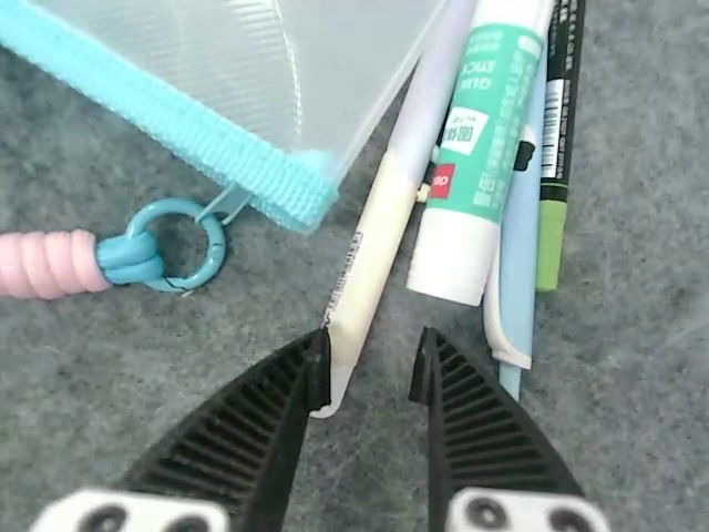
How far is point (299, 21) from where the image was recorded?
0.14 m

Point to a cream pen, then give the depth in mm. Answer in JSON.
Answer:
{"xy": [382, 222], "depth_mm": 130}

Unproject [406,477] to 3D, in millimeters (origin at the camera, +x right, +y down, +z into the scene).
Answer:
(11, 58, 138)

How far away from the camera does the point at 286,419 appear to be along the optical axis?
9.8cm

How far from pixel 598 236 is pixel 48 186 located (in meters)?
0.15

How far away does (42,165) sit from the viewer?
123mm

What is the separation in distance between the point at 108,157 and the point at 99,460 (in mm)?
75

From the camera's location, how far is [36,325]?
122 millimetres

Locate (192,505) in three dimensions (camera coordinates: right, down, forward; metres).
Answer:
(-0.025, 0.035, 0.072)

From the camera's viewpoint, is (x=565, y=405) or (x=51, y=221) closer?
(x=51, y=221)

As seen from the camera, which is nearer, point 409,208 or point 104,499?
point 104,499

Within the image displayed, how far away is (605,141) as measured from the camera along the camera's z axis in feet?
0.51

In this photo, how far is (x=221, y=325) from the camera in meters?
0.13

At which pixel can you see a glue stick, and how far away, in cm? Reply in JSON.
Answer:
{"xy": [471, 167], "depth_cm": 12.4}

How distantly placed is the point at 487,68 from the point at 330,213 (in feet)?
0.18

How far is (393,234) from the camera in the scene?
132 mm

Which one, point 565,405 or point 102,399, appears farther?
point 565,405

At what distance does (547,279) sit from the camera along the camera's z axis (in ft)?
0.46

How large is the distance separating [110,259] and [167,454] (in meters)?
0.06
